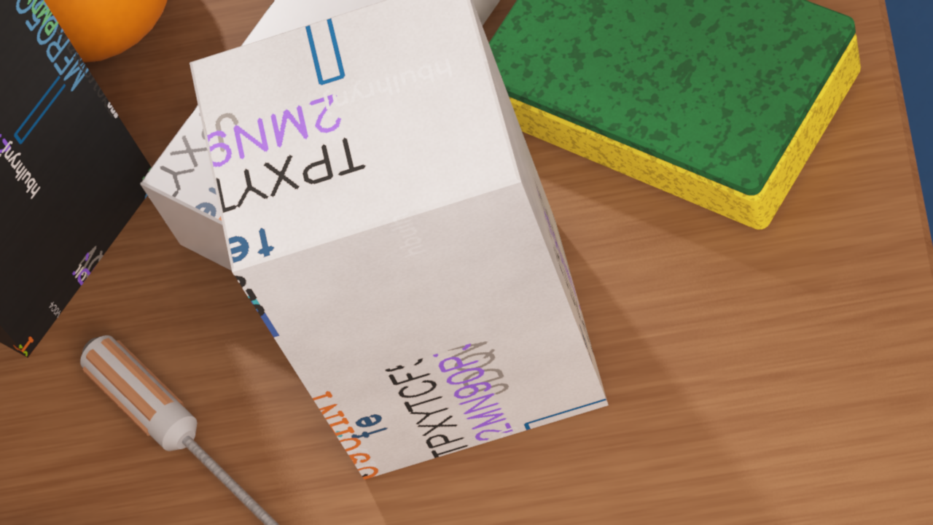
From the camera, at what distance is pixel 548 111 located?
0.726 m

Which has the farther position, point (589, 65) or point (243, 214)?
point (589, 65)

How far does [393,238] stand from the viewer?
0.599m

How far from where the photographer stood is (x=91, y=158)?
0.736m

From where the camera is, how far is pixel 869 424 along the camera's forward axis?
682 millimetres

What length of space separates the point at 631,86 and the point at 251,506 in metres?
0.165

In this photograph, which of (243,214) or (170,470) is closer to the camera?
(243,214)

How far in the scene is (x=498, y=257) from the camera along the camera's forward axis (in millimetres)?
618

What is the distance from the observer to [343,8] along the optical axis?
739mm

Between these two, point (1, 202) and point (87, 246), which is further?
point (87, 246)

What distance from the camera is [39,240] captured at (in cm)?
73.1

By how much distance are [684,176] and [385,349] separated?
118 millimetres

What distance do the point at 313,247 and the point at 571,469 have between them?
13.6cm

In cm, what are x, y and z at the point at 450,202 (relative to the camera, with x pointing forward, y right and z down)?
(59.1, -0.4, -1.5)

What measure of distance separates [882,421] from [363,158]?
177 millimetres

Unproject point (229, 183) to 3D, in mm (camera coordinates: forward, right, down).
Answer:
(607, -59, -20)

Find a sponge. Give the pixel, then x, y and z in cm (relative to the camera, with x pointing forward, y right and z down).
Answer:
(682, 90), at (71.5, 6.3, -5.0)

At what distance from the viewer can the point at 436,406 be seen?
679mm
